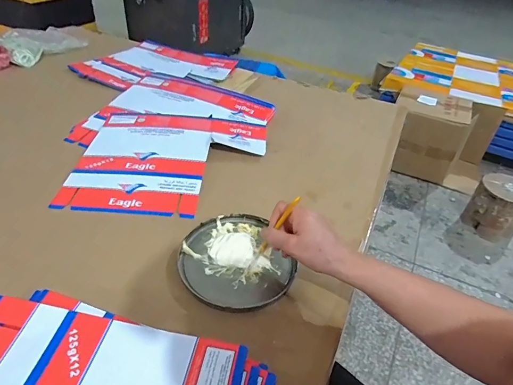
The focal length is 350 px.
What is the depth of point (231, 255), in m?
0.497
